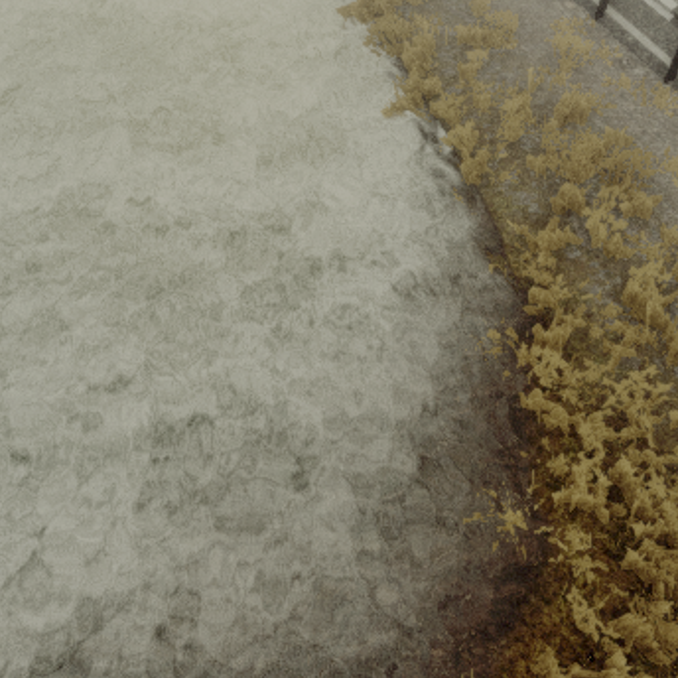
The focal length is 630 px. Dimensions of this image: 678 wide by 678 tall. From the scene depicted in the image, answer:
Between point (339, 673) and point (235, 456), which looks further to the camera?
point (235, 456)

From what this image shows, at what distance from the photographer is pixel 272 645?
17.2 feet

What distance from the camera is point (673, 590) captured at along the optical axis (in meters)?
5.22

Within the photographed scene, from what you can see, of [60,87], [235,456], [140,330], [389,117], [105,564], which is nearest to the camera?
[105,564]

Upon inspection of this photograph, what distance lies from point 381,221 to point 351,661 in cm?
489

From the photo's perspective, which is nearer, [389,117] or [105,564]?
[105,564]

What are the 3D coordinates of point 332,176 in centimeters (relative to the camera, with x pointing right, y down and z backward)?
(-8, -228, -858)

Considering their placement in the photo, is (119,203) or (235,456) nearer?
(235,456)

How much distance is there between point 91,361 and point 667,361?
5927 mm

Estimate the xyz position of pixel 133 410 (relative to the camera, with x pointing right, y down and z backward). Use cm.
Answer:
(-202, 67, -653)

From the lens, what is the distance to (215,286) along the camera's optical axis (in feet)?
24.5

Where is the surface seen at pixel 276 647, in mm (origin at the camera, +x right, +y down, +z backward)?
(-457, 2358, -5240)

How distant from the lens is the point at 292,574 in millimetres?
5560

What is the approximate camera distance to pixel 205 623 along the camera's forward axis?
17.6 feet

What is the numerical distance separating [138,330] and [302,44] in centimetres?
636

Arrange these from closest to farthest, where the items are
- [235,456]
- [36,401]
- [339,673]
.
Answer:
[339,673]
[235,456]
[36,401]

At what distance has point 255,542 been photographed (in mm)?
5722

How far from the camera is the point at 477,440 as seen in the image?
6.12 m

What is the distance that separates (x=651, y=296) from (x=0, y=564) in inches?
260

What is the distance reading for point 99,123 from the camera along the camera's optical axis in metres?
9.39

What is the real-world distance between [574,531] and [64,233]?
6708 mm

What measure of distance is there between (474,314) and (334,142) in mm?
3653

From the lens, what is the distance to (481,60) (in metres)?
9.48
